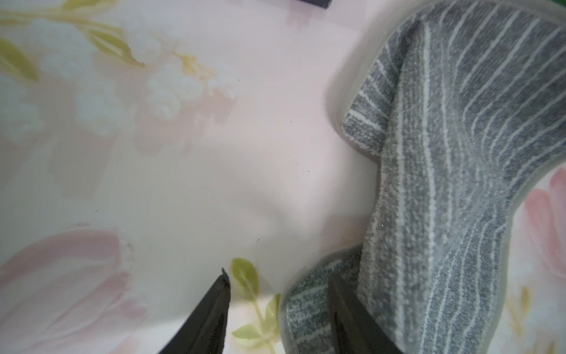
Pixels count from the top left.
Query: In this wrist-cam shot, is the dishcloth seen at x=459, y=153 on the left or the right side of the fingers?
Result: Right.
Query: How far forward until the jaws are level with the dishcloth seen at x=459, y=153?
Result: 0.03m.
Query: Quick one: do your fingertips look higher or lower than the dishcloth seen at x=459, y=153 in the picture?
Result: Lower.
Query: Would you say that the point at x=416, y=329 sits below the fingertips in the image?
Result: Yes.
